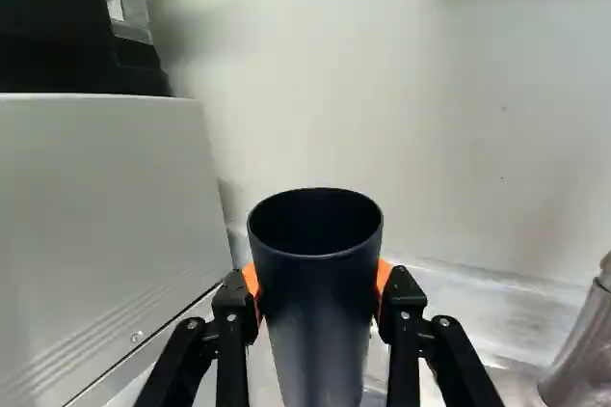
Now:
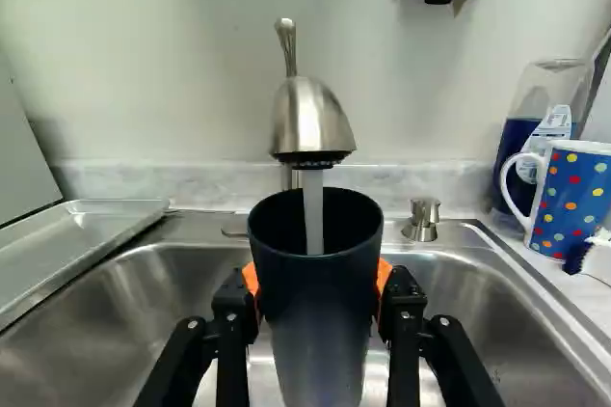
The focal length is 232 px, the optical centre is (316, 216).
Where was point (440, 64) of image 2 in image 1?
out of view
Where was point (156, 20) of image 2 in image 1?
[386, 98]
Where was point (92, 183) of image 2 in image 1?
hidden
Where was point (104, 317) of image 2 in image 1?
out of view
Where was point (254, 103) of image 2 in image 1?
[498, 203]
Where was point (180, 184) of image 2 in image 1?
hidden
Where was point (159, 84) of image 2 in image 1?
[365, 168]
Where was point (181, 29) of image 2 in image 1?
[417, 108]
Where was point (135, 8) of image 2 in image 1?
[361, 82]
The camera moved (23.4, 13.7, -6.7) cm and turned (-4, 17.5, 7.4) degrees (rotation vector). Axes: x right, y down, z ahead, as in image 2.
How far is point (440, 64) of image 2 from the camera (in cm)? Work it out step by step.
Same point in image 1: out of view, so can't triangulate
Depth: about 35.7 cm
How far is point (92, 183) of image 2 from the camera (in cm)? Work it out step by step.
Same point in image 1: hidden, so can't triangulate
Depth: about 47.0 cm
